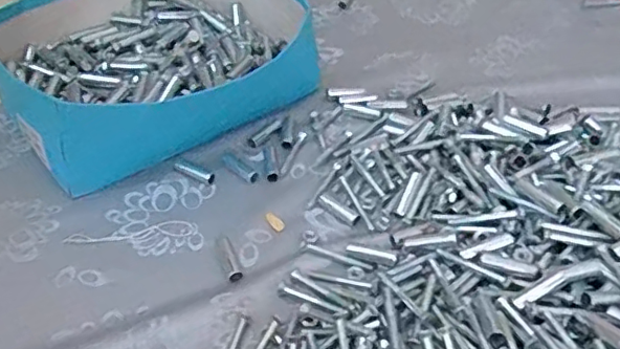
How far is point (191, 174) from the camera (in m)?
0.544
